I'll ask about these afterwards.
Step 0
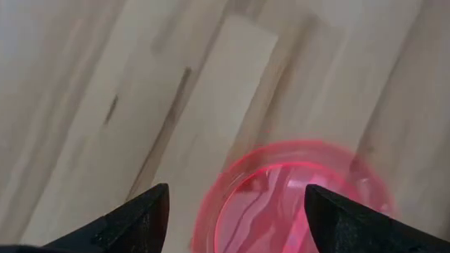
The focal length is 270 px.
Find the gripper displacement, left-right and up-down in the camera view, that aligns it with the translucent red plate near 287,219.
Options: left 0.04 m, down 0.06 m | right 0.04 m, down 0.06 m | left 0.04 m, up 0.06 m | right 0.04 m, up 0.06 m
right 0.04 m, down 0.06 m
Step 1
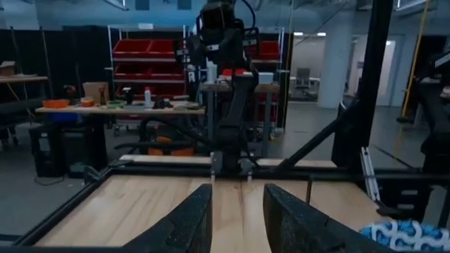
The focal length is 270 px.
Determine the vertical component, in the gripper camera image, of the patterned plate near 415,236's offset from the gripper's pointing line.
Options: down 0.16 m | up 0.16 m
down 0.16 m
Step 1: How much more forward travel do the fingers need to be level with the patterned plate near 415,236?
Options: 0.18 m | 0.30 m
0.18 m
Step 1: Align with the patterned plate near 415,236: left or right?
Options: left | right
right
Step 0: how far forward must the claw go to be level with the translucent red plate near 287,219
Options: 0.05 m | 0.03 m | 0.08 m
0.08 m
